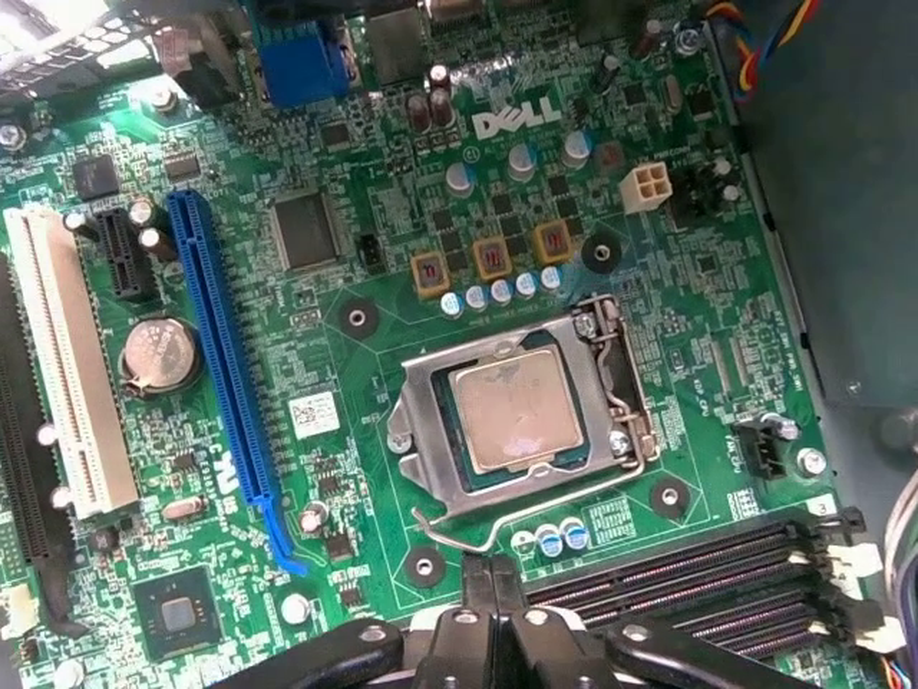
- Can you estimate how wide the small square silver-grey cpu actually is?
- 3.2 centimeters
- Give me the range from the camera to the small square silver-grey cpu.
- 15.9 centimeters
- Depth to the green motherboard, please.
- 16.4 centimeters
